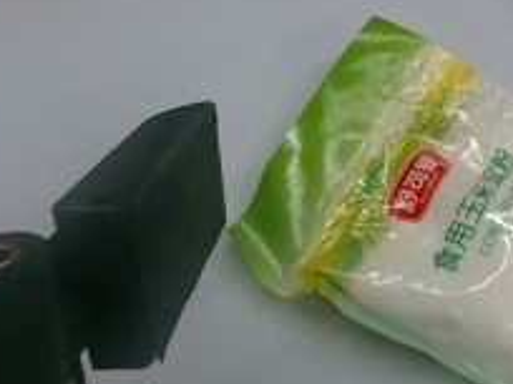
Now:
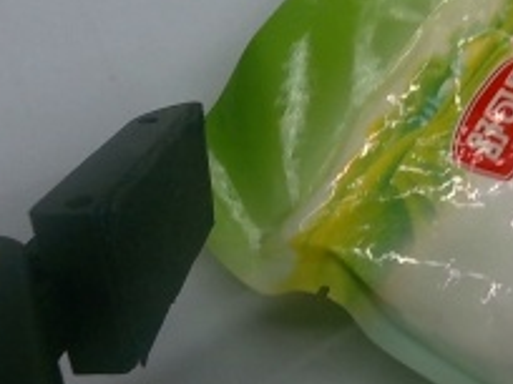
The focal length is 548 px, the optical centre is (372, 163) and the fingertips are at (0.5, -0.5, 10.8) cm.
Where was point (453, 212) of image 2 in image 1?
[385, 243]
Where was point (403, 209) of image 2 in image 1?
[358, 244]
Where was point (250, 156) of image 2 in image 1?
[273, 226]
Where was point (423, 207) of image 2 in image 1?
[369, 242]
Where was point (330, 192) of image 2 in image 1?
[318, 240]
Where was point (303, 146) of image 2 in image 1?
[302, 217]
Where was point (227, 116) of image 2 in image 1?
[258, 207]
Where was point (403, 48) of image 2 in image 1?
[355, 154]
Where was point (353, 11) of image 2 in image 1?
[322, 137]
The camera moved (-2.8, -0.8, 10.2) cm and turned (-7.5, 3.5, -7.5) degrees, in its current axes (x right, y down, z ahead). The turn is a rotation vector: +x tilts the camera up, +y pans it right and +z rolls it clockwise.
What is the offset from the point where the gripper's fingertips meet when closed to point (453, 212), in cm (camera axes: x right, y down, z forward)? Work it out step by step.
In image 1: (385, 243)
Lens distortion: small
With the camera's turn undone = (385, 243) rotated by (7.5, -3.5, 7.5) degrees = (346, 170)
Parallax in x = 346 - 453 = -107 px
Pixels from centre = 346 - 372 = -26 px
Depth = (focal length * move right - pixels from centre * move ahead) / parallax = (548 * (-2.8) - (-26) * 10.2) / (-107) = (-1534.4 - (-265.2)) / (-107) = -1269.2 / (-107) = 11.9 cm
Right of the camera = (x - centre x) * depth / focal length = (453 - 372) * 11.9 / 548 = 1.8 cm
Down from the camera = (y - centre y) * depth / focal length = (212 - 163) * 11.9 / 548 = 1.1 cm
Offset = (right, down, depth) - fingertips = (1.8, 1.1, 11.9) - (0.5, -0.5, 10.8) = (1.3, 1.6, 1.1) cm
Would the fingertips close on that exact spot? maybe
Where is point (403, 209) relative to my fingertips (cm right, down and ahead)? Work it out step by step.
In image 1: (358, 244)
Lens distortion: small
With the camera's turn undone = (358, 244) rotated by (7.5, -3.5, 7.5) degrees = (319, 167)
Parallax in x = 319 - 403 = -84 px
Pixels from centre = 319 - 372 = -53 px
Depth = (focal length * move right - pixels from centre * move ahead) / parallax = (548 * (-2.8) - (-53) * 10.2) / (-84) = (-1534.4 - (-540.6)) / (-84) = -993.8 / (-84) = 11.8 cm
Right of the camera = (x - centre x) * depth / focal length = (403 - 372) * 11.8 / 548 = 0.7 cm
Down from the camera = (y - centre y) * depth / focal length = (209 - 163) * 11.8 / 548 = 1.0 cm
Offset = (right, down, depth) - fingertips = (0.7, 1.0, 11.8) - (0.5, -0.5, 10.8) = (0.2, 1.5, 1.0) cm
Would the fingertips close on that exact spot? maybe
